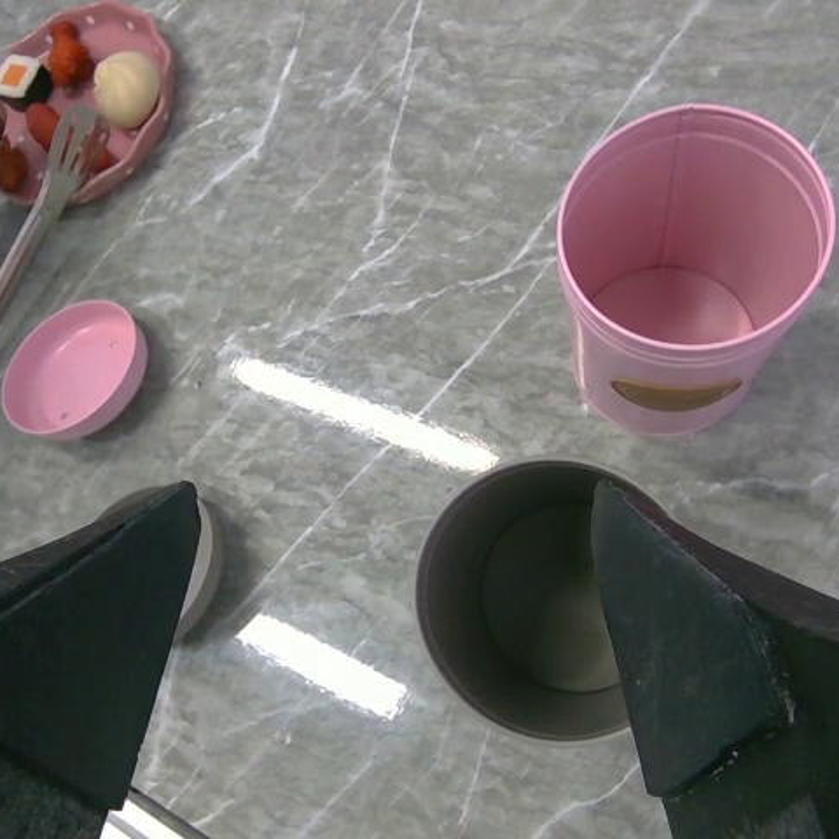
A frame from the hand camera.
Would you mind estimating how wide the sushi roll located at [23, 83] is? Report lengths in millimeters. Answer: The sushi roll located at [23, 83]: about 47 mm.
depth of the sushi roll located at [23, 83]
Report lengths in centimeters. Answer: It's roughly 58.0 cm from the lens.
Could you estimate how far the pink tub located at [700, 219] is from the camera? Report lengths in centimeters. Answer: That's 35.5 cm.
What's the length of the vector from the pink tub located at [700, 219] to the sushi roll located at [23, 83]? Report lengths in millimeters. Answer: It's about 562 mm.
